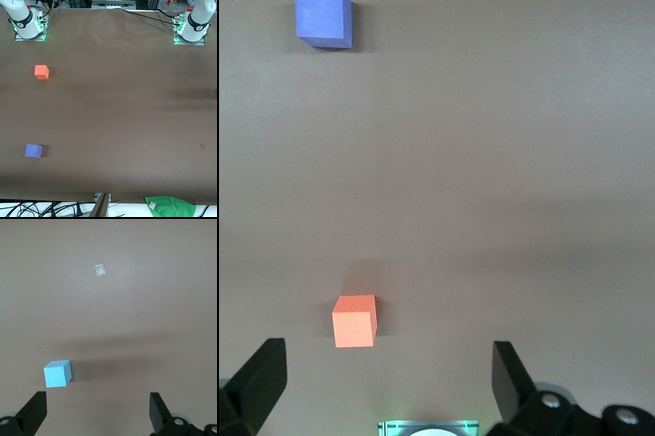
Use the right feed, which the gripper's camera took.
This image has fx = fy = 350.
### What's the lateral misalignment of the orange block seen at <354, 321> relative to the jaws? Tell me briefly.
Estimate: 8.2 centimetres to the left.

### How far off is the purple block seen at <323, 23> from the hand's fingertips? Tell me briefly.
approx 42.9 centimetres

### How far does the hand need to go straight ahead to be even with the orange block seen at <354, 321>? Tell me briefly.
Roughly 37.8 centimetres.

